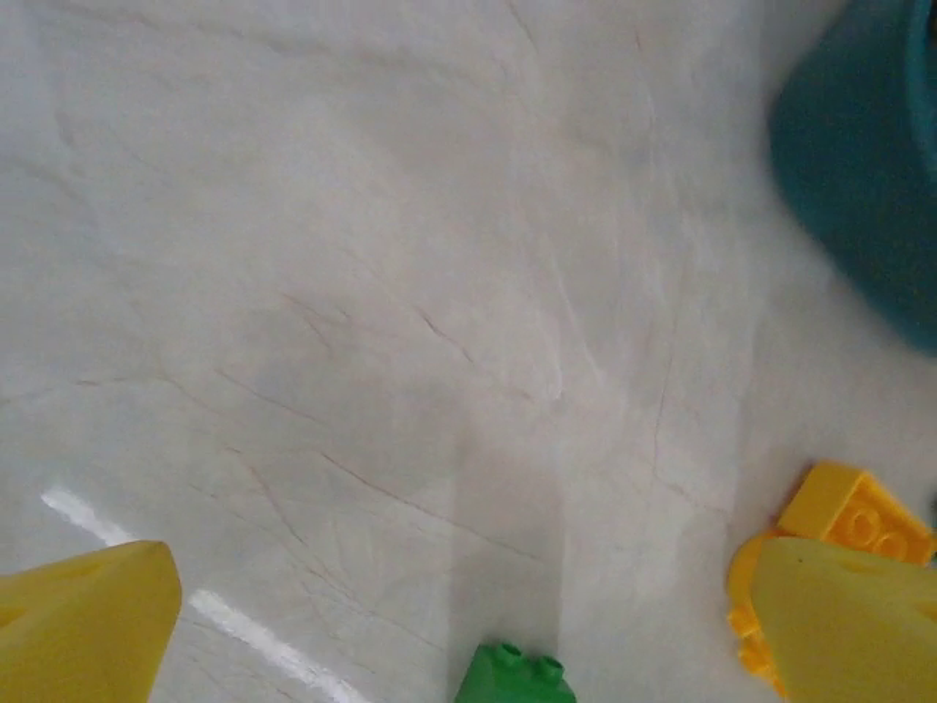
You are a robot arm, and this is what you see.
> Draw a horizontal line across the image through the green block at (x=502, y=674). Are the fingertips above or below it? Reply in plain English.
In the image, the fingertips are above the green block at (x=502, y=674).
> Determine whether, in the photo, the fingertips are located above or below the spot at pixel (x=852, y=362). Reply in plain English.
The fingertips appear below the spot at pixel (x=852, y=362) in the photo.
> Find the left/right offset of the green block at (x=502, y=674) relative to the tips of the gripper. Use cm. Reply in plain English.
The sideways correction needed to align the end effector with the green block at (x=502, y=674) is 1.3 cm to the right.
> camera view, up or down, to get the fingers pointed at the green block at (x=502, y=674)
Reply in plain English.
In the camera picture, the jaws need to travel toward the green block at (x=502, y=674) by going down.
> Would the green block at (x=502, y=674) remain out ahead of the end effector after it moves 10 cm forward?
nope
